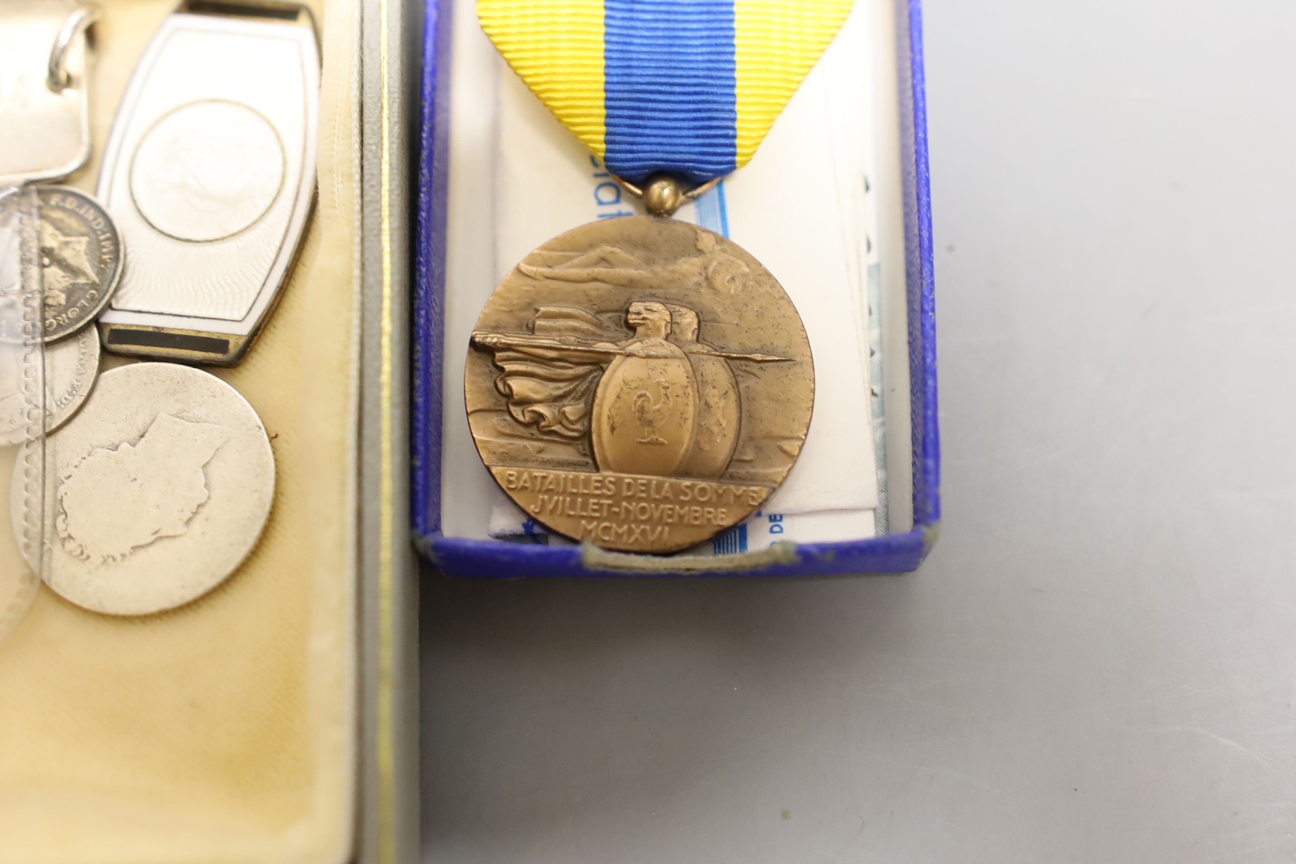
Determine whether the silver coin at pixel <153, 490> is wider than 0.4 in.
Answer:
yes
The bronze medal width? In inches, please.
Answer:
1.2 in
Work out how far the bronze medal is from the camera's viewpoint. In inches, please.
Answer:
3.3 in
